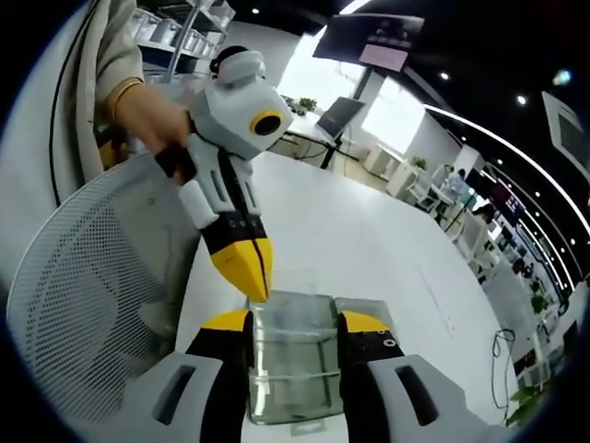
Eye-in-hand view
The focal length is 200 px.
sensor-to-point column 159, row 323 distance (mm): 178
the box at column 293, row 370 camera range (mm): 191
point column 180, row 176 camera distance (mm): 135
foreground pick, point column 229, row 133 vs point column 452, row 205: point column 229, row 133
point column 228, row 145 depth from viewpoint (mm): 141
